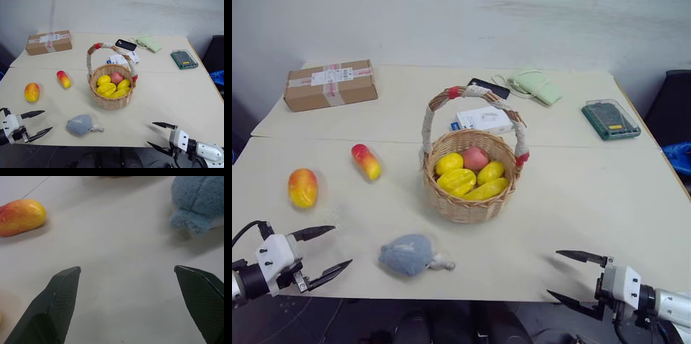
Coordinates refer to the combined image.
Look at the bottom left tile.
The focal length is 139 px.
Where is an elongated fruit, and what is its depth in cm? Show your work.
Position in the image: (21, 216)
Edges: (16, 200), (25, 231)
Size in the image = sqrt((25 - 16)**2 + (231 - 200)**2) = 32 px
Actual size ~ 4.7 cm
Depth = focal length * actual size / size in the image = 139 * 4.7 / 32 = 20.4 cm
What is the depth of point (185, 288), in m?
0.088
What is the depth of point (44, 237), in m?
0.199
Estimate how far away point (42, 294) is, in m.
0.063
